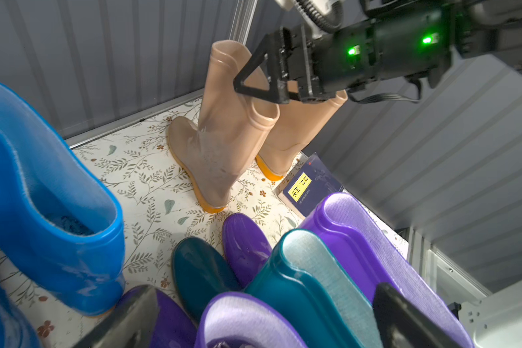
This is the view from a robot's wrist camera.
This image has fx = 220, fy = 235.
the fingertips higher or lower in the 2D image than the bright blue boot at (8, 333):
Higher.
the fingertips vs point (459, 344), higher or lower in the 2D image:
Higher.
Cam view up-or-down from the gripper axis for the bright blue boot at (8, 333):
Down.
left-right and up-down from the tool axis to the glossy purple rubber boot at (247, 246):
Left 0.03 m / down 0.21 m.
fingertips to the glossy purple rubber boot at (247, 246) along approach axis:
0.23 m.
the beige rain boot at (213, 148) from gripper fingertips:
0.30 m.
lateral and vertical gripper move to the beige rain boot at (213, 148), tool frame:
Left 0.08 m / down 0.05 m.
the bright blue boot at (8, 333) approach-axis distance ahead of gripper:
0.05 m.
